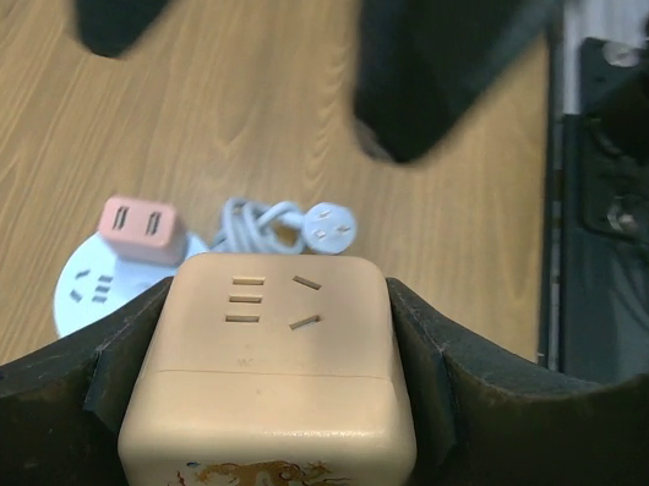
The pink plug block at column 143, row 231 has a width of 4.9 cm.
